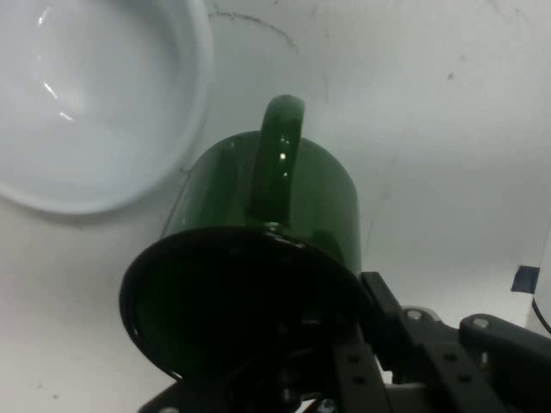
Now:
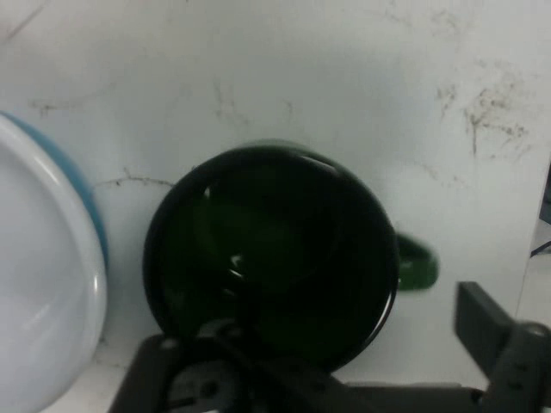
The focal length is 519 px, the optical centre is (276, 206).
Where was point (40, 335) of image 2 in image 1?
[136, 161]
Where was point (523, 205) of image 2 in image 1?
out of view
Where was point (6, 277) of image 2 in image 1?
[106, 109]
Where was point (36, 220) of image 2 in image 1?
[134, 54]
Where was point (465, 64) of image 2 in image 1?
out of view
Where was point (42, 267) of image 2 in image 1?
[138, 99]
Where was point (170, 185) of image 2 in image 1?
[254, 19]
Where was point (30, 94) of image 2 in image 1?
out of view
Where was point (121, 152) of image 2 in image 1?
out of view
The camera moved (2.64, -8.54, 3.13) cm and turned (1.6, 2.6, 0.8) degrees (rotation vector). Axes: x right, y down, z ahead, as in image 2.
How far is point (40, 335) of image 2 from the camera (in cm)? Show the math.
Same point in image 1: (136, 161)
Lens distortion: small
Without the rotation = (136, 161) rotated by (-1.6, -2.6, -0.8) degrees = (110, 177)
Shift in y = 177 - 335 = -158 px
Pixels from centre = 177 - 206 = -29 px
Depth = (focal length * move down - pixels from centre * move ahead) / shift = (519 * (-8.54) - (-29) * 3.13) / (-158) = (-4432.26 - (-90.77)) / (-158) = -4341.49 / (-158) = 27.5 cm
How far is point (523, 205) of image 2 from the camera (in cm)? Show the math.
Same point in image 1: out of view, so can't triangulate
Depth ≈ 26.3 cm
